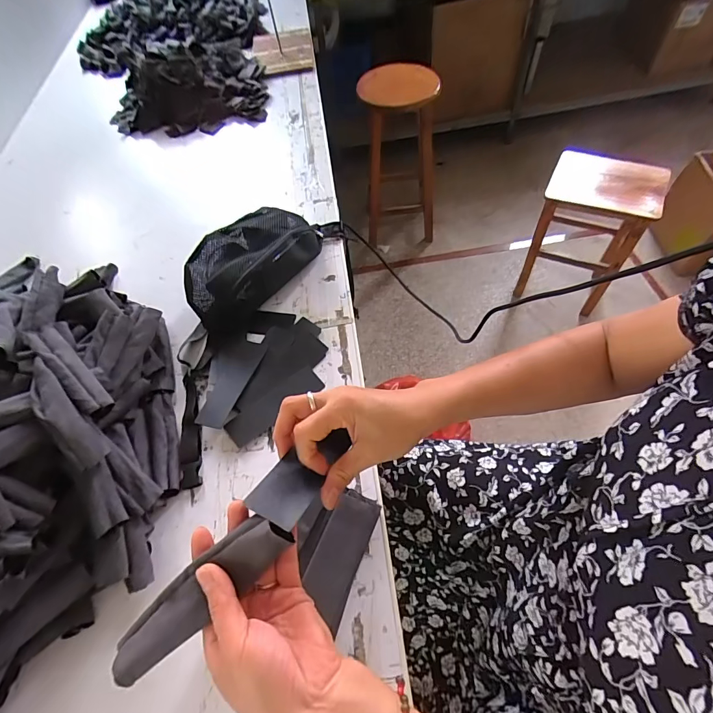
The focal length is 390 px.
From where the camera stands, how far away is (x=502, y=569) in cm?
50.6

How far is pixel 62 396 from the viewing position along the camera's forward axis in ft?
1.46

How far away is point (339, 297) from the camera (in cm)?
67.5

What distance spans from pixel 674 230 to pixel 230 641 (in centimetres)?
200.9

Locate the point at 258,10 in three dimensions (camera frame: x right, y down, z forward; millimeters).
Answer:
(-298, -1051, 1188)

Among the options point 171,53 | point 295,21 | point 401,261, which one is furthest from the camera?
point 401,261

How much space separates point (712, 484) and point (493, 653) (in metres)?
0.40

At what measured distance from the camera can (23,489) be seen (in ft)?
1.38

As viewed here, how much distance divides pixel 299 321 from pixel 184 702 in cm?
48.9

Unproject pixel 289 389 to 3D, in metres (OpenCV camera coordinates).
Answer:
(-0.101, 0.050, 0.586)

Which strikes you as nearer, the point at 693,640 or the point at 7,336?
the point at 693,640

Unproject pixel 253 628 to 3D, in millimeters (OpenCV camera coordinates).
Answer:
(-69, 181, 261)

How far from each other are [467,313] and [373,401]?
1.35 meters

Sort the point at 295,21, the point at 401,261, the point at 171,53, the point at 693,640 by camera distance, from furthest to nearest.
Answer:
the point at 401,261, the point at 295,21, the point at 171,53, the point at 693,640

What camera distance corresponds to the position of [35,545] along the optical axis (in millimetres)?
412

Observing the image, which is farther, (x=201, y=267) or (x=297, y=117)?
(x=297, y=117)

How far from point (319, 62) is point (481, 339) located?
135.2cm

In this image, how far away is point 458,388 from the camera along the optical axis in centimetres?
35.8

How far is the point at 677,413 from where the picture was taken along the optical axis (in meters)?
0.26

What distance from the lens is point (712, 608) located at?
0.643 feet

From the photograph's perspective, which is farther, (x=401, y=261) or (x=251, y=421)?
(x=401, y=261)

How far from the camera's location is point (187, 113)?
964 mm

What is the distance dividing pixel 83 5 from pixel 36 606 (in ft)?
6.05
